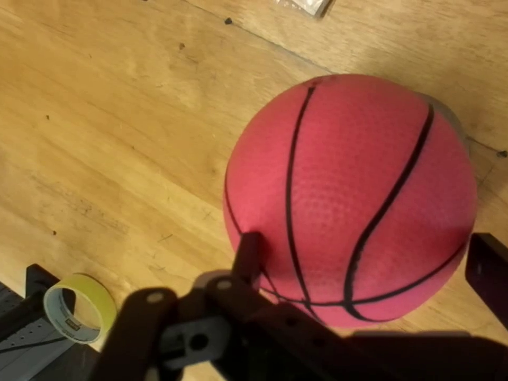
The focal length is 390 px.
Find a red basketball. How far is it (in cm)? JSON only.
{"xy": [351, 186], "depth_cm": 13.6}
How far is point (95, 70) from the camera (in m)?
0.352
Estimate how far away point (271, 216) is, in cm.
14.6
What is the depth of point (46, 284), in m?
0.491
